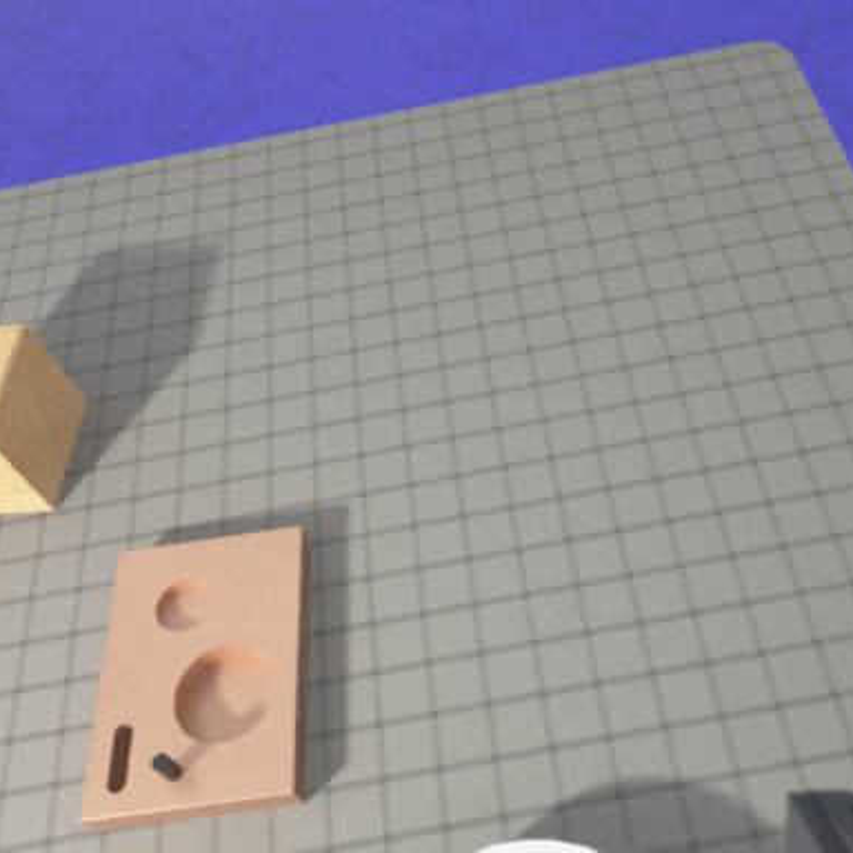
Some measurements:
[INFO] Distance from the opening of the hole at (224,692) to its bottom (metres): 0.010 m
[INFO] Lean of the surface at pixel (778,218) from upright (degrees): 90°
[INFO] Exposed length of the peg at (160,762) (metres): 0.011 m
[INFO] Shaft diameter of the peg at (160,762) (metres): 0.006 m
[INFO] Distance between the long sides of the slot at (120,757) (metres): 0.007 m
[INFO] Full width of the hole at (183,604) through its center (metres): 0.021 m
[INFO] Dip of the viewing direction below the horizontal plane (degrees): 52°
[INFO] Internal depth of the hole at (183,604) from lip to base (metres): 0.006 m
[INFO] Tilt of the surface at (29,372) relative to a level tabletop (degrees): 90°
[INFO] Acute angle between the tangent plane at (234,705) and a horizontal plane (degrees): 0°
